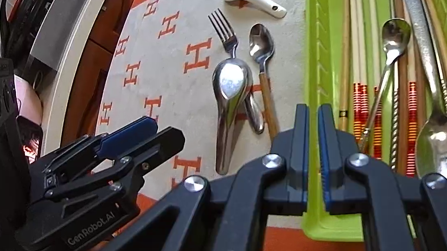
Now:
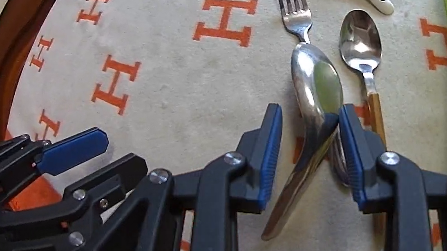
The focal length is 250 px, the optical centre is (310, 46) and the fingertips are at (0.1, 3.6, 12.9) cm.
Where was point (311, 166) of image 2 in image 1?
[227, 123]
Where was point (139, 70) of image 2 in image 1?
[162, 100]
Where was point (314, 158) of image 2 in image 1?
[226, 119]
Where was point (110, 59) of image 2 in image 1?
[147, 100]
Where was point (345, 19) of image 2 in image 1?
[250, 32]
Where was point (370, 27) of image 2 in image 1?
[261, 32]
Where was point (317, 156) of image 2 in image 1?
[228, 118]
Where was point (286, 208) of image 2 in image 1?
[223, 151]
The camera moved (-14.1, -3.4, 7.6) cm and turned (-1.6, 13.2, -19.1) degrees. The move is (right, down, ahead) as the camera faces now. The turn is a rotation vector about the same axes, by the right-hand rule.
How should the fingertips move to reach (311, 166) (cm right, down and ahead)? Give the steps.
Same point in image 1: (227, 123)
Lens distortion: too large to triangulate
Estimated depth ≈ 11.6 cm
Right of the camera ≈ 0.1 cm
Down from the camera ≈ 6.1 cm
From the fingertips = (right, down, depth) - fingertips = (0.1, 6.1, 11.6) - (0.1, 3.6, 12.9) = (0.0, 2.5, -1.3) cm
Would the fingertips close on that exact spot? no
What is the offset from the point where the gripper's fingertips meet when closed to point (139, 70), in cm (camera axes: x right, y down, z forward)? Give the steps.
Same point in image 1: (162, 100)
Lens distortion: too large to triangulate
Estimated depth ≈ 16.2 cm
Right of the camera ≈ -13.3 cm
Down from the camera ≈ 1.9 cm
From the fingertips = (right, down, depth) - fingertips = (-13.3, 1.9, 16.2) - (0.1, 3.6, 12.9) = (-13.4, -1.7, 3.3) cm
Would the fingertips close on that exact spot? no
